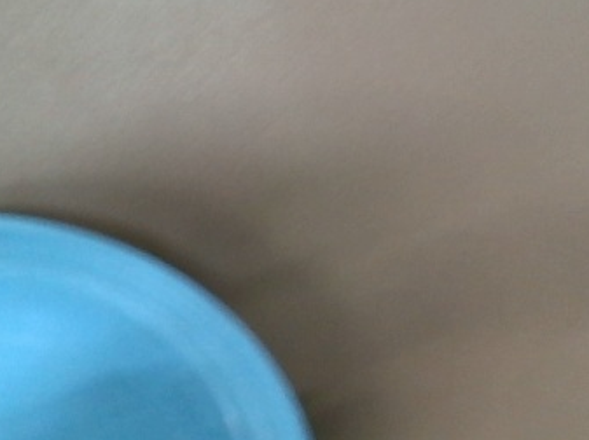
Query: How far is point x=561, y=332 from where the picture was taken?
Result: 0.244 m.
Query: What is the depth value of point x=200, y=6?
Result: 0.202 m.
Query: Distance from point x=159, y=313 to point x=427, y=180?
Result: 0.096 m.
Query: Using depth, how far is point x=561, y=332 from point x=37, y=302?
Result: 0.179 m.
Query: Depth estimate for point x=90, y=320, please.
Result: 0.201 m.
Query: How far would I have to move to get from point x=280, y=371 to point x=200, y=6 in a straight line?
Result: 0.118 m.
